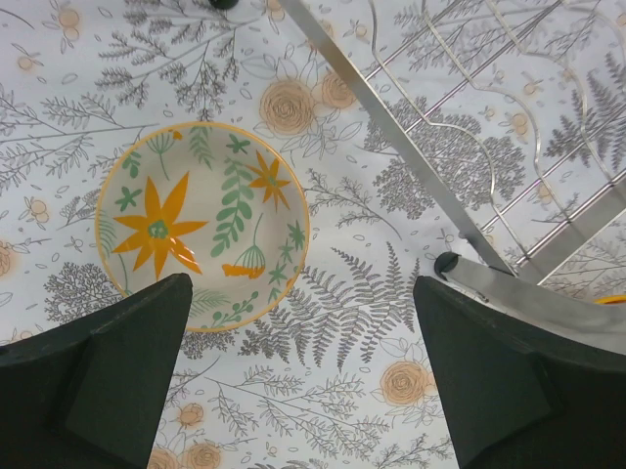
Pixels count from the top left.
i need the depth for the point at (542, 305)
~7.8 in
Please tell me the depth of the point at (340, 342) as seen from the camera.
~12.0 in
Range to the point at (407, 319)?
~12.1 in
the point at (99, 62) further than 4 in from cam
Yes or no?
yes
